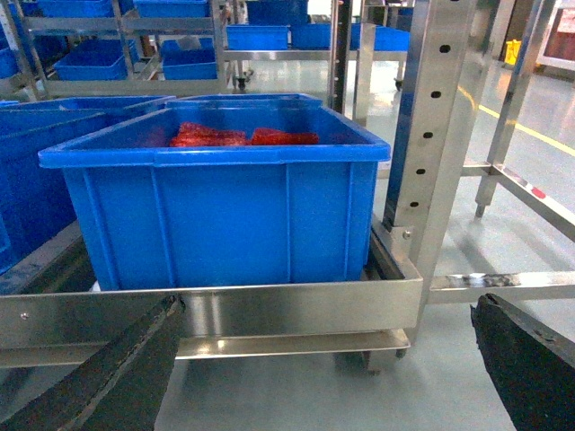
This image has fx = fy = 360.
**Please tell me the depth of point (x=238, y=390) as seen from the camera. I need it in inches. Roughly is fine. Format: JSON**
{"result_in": 27}

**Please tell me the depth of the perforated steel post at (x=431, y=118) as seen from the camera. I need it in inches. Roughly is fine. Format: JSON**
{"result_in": 17}

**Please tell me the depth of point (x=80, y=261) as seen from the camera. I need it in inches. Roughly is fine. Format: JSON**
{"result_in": 20}

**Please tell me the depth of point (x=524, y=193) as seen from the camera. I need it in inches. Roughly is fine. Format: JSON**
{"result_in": 41}

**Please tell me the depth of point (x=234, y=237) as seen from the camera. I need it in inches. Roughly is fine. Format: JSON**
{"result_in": 16}

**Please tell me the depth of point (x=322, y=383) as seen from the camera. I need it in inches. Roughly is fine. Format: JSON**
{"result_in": 27}

